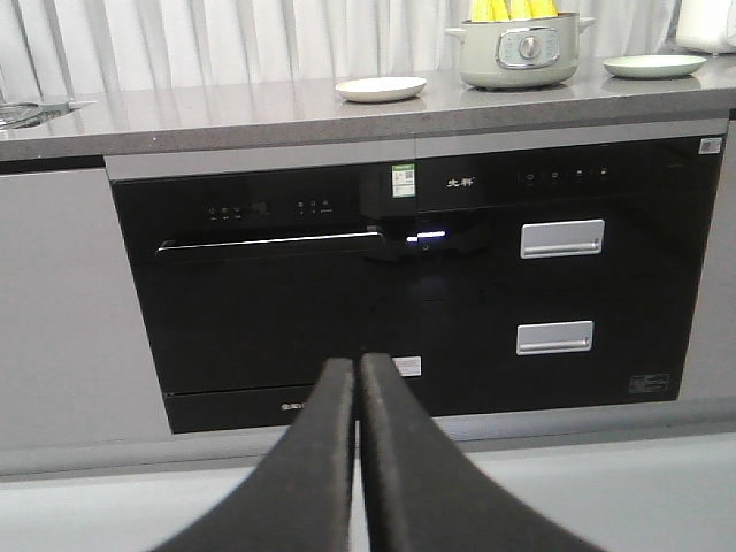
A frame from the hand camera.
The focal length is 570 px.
Which one is more in the foreground, the point at [457, 468] or the point at [512, 294]? -> The point at [457, 468]
How far is the point at [619, 361] away from the point at [698, 491], in m? No need to be exact. -> About 0.3 metres
I want to know how far the point at [79, 426] is from the point at [457, 468]. Report lengths in m. No need to be exact. -> About 1.4 metres
Give me the depth of the point at [698, 491]. Report lengths in m. No need to be exact. -> About 1.2 metres
Estimate the distance between the camera and the point at [619, 361]. Report lengths in m. No need to be exact. -> About 1.3 metres
How far away does the point at [492, 181] sit from the point where this was shot, in m? No need to be exact. -> About 1.1 metres
Nearer to camera: the point at [162, 152], or the point at [79, 426]? -> The point at [162, 152]
How far off is the point at [492, 181] from the point at [162, 152], in m? No need to be exact. -> About 0.6 metres
